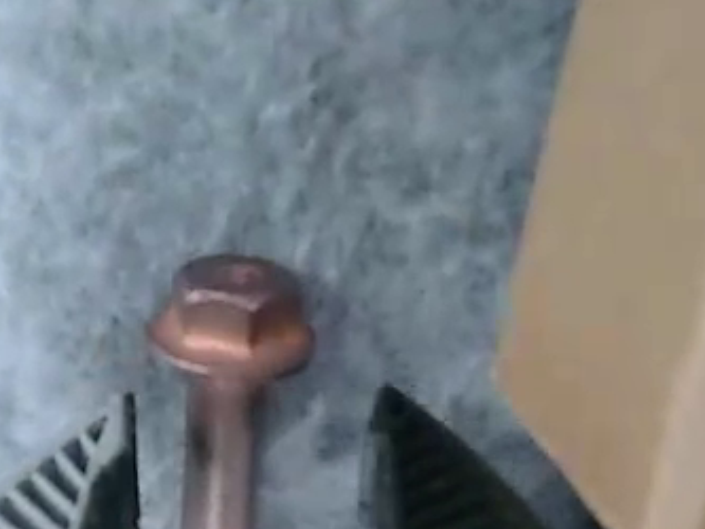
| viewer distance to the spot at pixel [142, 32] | 11.0 centimeters |
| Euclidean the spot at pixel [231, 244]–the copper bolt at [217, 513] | 3.5 centimeters |
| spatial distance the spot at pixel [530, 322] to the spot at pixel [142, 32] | 5.7 centimeters |
